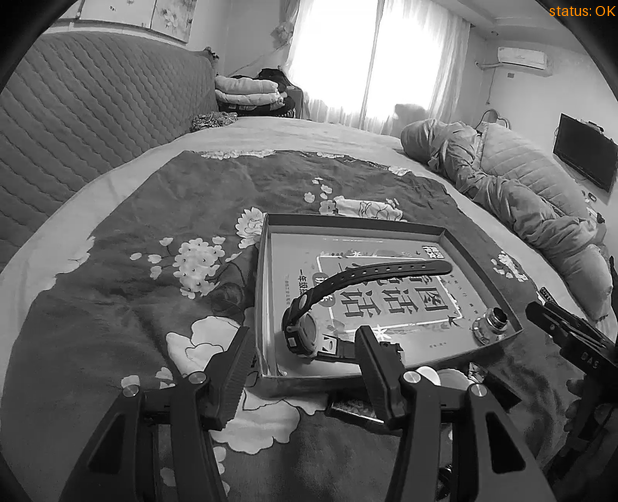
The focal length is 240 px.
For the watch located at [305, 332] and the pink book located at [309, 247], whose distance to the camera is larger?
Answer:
The pink book.
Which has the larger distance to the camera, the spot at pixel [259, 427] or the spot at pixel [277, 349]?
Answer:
The spot at pixel [277, 349].
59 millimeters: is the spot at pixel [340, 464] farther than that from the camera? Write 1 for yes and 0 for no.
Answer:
1
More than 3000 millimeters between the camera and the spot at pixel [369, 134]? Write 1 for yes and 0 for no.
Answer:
0
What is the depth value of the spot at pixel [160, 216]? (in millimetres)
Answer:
~317 millimeters.
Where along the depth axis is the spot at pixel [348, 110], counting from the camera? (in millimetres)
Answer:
~2276 millimeters.
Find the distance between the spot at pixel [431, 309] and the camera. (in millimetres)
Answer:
~248 millimeters.
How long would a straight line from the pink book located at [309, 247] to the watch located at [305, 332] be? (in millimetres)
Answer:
~154 millimeters.
